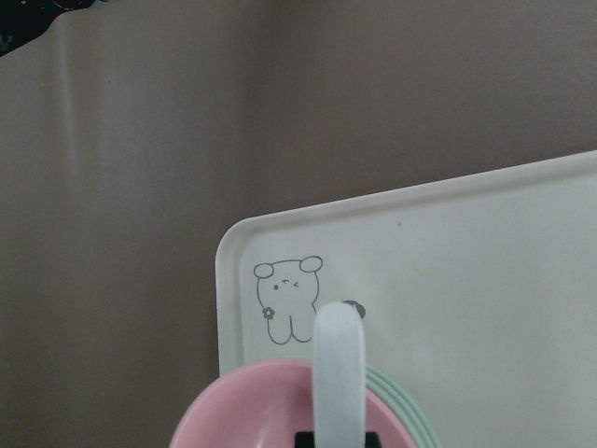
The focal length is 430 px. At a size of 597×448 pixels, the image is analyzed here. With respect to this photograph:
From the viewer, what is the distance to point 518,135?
283mm

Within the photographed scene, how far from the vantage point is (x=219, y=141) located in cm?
38.9

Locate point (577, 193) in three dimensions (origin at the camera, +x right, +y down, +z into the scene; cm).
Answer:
(16.9, -1.8, 26.2)

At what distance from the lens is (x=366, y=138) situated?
329 mm

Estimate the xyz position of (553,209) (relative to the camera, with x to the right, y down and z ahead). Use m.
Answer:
(0.157, -0.008, 0.266)

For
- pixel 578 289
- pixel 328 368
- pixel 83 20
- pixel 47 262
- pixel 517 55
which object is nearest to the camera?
pixel 328 368

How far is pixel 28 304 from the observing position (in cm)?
46.3

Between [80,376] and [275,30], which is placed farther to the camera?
[80,376]

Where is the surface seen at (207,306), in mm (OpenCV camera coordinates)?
(-78, 71, 365)

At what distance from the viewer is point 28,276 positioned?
1.544 ft

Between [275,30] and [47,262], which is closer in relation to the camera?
[275,30]

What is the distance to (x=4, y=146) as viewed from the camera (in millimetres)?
531

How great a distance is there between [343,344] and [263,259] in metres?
0.211

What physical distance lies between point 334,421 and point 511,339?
0.173 metres

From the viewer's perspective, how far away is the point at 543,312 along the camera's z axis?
26.0cm

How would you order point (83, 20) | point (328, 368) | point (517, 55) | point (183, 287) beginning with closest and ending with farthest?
point (328, 368) → point (517, 55) → point (183, 287) → point (83, 20)

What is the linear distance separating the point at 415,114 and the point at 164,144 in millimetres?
238

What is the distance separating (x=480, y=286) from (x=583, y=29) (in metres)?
0.178

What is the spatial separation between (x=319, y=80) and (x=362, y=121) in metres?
0.055

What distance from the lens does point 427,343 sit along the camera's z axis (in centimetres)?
28.5

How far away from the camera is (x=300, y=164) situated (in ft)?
1.145

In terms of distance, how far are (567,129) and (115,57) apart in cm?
43.6

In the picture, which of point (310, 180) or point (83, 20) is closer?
point (310, 180)
